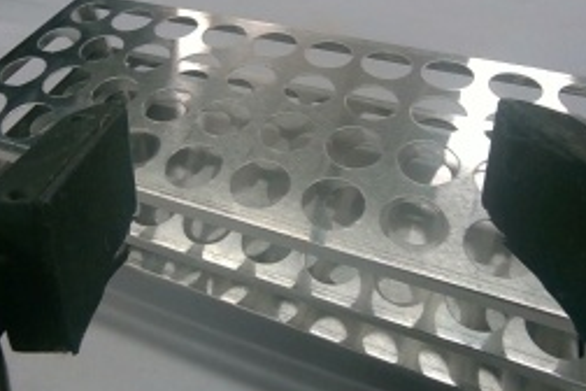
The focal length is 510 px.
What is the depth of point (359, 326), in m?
0.18
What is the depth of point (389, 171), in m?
0.15
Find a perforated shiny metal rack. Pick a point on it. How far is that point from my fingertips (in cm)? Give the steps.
Where the fingertips would meet: pixel (314, 166), depth ~ 11.2 cm
Perforated shiny metal rack: pixel (310, 143), depth ~ 16.7 cm
Ahead = object depth - fingertip depth = 16.7 - 11.2 = 5.5 cm
Right of the fingertips ~ 0.3 cm
Down from the fingertips ~ -0.5 cm
Straight-line distance = sqrt(ahead**2 + right**2 + down**2) = sqrt(5.5**2 + 0.3**2 + (-0.5)**2) = 5.5 cm
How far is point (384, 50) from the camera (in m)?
0.20
